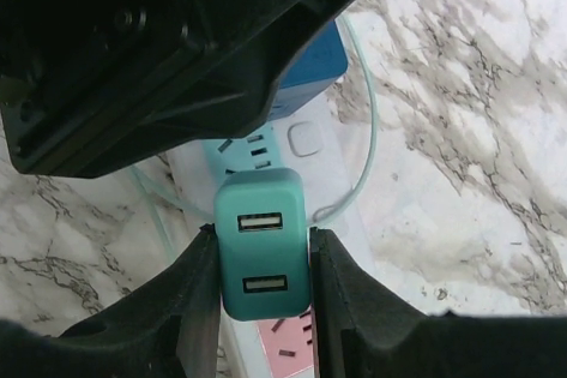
Please work out how wide the teal plug is. Answer: about 2.5 cm
Length of the teal plug (longest side)? Answer: about 4.3 cm
Looking at this photo, is the pink outlet or the teal plug farther from where the picture was taken? Answer: the pink outlet
